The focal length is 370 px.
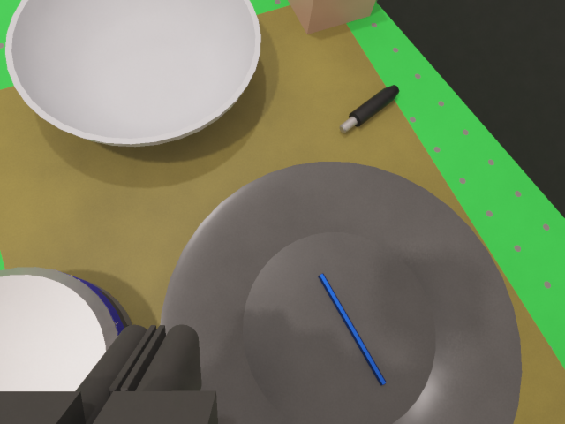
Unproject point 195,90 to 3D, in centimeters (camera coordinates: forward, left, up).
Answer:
(22.5, 5.2, 7.3)

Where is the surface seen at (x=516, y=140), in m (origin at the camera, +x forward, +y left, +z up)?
(0.644, -0.402, 0.122)

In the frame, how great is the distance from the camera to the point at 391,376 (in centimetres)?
18.2

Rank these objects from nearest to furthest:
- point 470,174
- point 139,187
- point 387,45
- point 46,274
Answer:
point 46,274 < point 139,187 < point 470,174 < point 387,45

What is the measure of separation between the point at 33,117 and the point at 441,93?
251 millimetres

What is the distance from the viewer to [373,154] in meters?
0.225

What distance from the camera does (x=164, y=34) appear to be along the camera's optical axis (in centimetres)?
23.6

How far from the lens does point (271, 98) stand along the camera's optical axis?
232mm

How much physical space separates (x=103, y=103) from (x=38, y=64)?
0.120ft

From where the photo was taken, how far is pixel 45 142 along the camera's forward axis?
21.0cm

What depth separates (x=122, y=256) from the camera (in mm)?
193

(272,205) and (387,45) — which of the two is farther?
(387,45)

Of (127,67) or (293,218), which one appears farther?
(127,67)

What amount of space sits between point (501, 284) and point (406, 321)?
52 mm

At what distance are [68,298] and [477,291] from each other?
7.50 inches

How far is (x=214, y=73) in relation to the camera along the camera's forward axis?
228 mm

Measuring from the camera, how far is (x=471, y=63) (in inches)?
25.28
